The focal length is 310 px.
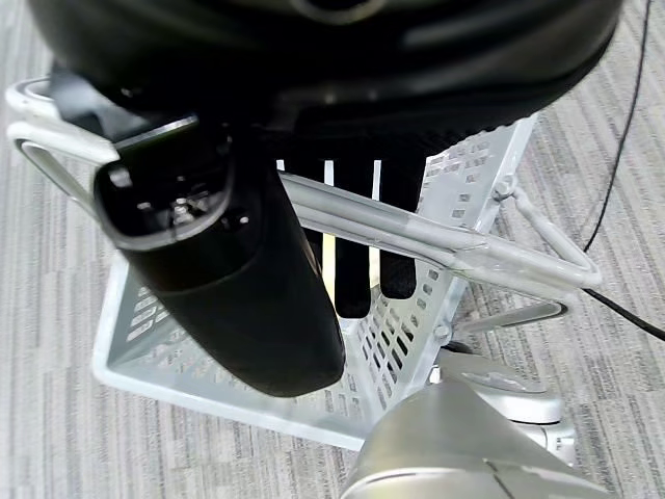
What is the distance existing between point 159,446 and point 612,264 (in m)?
0.953

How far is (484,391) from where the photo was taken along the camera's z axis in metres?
0.300

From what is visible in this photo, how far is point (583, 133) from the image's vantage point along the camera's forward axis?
62.5cm

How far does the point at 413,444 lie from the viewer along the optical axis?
5.73 inches

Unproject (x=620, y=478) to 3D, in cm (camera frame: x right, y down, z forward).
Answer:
(47.1, 35.9, 49.8)

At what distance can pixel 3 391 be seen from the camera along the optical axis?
759mm

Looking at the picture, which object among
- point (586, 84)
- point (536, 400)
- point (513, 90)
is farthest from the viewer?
point (586, 84)

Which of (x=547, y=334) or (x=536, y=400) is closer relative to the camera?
(x=536, y=400)

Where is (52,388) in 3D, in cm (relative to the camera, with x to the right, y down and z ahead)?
(-65.7, 30.6, 73.4)

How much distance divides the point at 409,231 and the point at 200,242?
7.3 centimetres

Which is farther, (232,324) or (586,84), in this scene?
(586,84)

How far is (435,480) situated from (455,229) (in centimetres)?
9.5

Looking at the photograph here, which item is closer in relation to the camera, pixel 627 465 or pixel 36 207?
pixel 627 465

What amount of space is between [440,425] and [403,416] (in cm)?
2.3

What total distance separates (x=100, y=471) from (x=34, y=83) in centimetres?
83.9

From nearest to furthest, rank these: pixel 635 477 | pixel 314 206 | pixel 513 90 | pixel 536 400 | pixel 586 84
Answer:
pixel 513 90
pixel 314 206
pixel 536 400
pixel 635 477
pixel 586 84

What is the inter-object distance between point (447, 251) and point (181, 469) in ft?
2.473

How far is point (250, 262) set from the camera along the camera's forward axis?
0.189ft

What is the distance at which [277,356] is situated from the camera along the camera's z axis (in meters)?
0.073

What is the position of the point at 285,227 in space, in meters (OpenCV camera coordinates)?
(-0.009, -0.006, 0.064)

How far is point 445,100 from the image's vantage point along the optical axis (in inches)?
2.20

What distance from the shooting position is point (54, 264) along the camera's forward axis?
81.2cm

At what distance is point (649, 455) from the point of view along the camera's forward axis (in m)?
0.497
